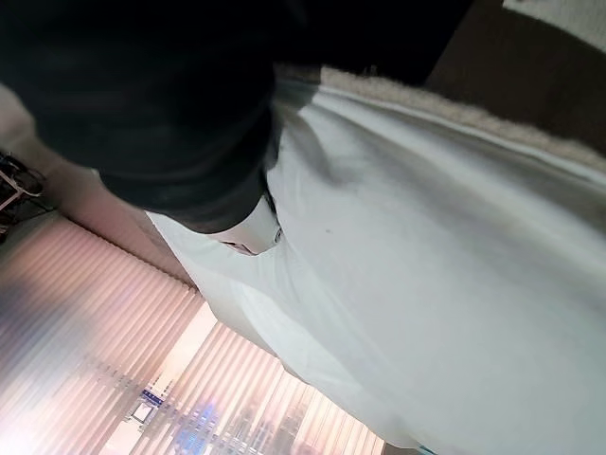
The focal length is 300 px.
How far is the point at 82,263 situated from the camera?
68.74 inches

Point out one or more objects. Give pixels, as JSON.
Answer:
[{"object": "duvet", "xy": [445, 283]}]

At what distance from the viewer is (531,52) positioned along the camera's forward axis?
19.4cm

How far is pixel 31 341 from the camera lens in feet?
5.015

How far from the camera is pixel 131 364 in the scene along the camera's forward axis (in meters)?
1.565
